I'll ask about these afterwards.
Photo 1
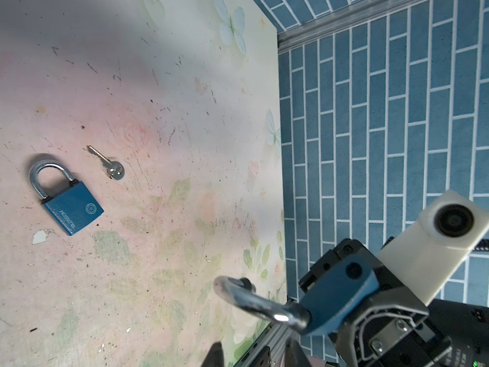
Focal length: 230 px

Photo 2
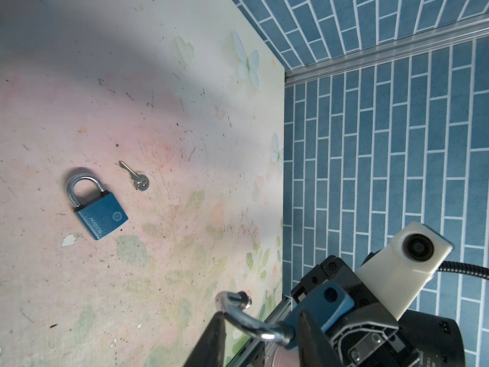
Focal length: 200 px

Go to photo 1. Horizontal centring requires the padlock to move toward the right.
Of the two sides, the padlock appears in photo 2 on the left.
